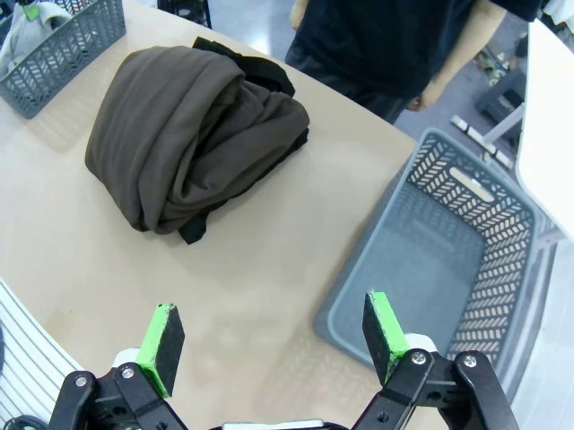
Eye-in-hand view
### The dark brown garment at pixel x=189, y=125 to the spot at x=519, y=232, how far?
Around 0.475m.

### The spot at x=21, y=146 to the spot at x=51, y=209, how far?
Around 0.164m.

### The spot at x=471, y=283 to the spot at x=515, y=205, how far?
Around 0.144m.

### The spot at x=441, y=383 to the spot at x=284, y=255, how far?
Around 0.361m.

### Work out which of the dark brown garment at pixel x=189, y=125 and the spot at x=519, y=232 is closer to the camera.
Closer: the dark brown garment at pixel x=189, y=125

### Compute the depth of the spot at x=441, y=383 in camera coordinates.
I'd estimate 0.084m.

